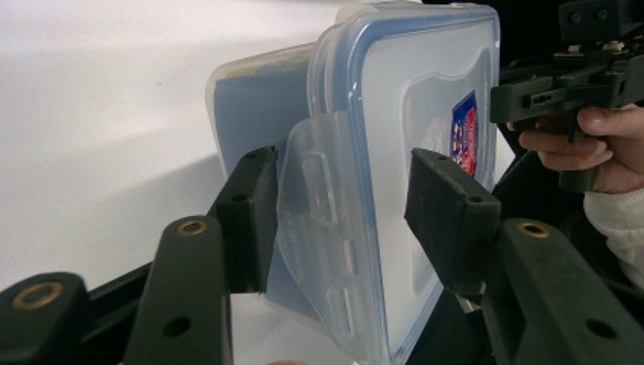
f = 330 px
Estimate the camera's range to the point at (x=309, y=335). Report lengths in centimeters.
about 16.9 cm
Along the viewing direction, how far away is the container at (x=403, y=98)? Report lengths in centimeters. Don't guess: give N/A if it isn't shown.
about 13.5 cm
